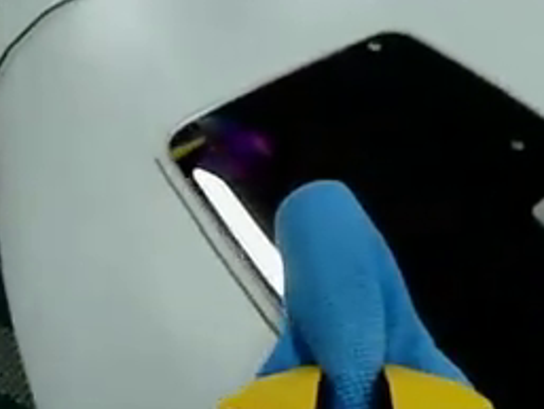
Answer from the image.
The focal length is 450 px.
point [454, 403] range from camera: 3.2 inches
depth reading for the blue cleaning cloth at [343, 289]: 4.7 inches
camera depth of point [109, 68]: 10.8 inches
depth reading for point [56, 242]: 7.3 inches
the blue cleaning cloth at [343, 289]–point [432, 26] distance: 8.4 inches
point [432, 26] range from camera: 10.2 inches
